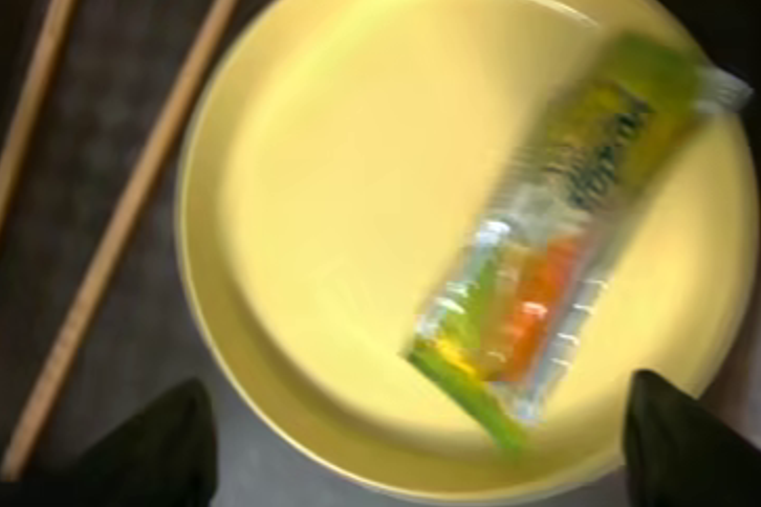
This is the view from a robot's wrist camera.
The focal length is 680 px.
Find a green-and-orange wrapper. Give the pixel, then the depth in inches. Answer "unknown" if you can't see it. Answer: [564, 244], 8.5 inches
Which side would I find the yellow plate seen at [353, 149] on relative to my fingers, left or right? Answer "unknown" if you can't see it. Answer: left
